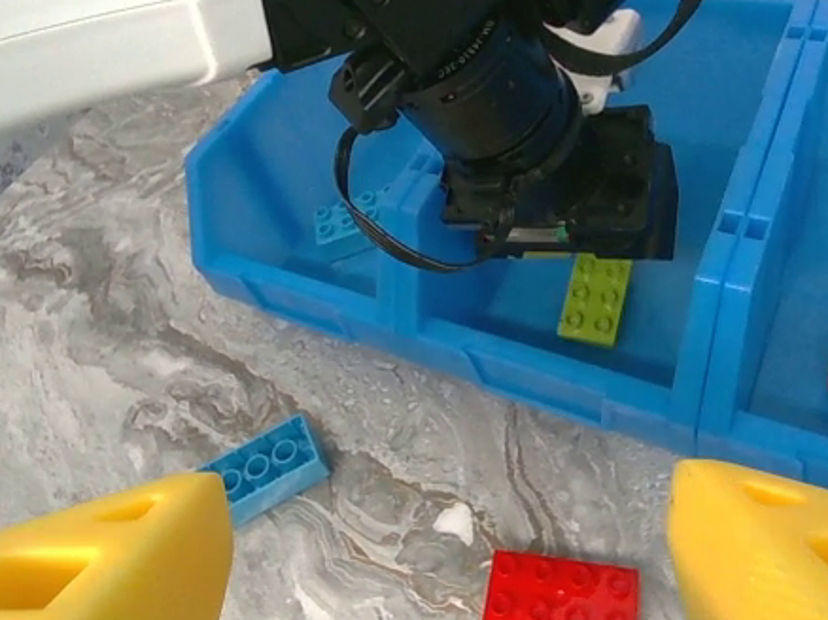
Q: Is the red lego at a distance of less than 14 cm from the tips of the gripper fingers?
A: No
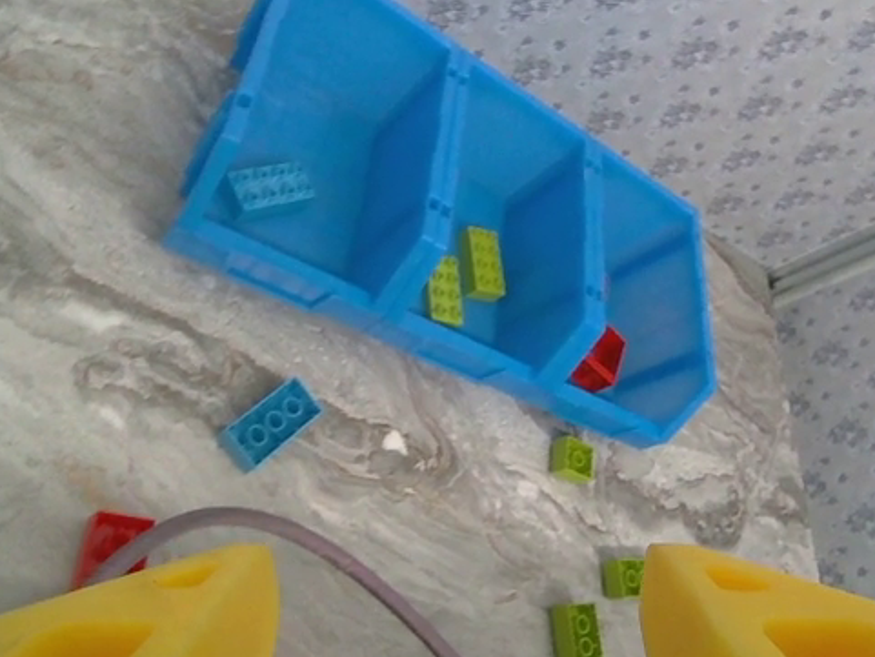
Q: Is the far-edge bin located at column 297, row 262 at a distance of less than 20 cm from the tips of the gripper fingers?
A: No
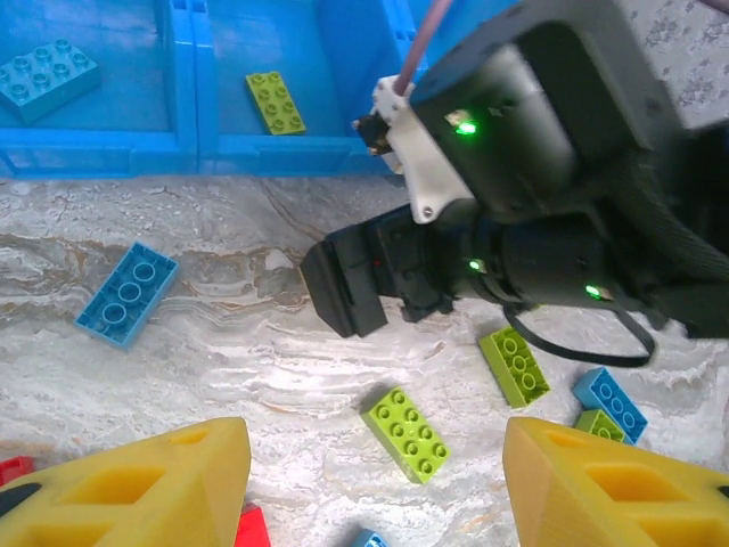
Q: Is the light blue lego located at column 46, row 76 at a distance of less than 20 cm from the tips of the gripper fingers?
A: No
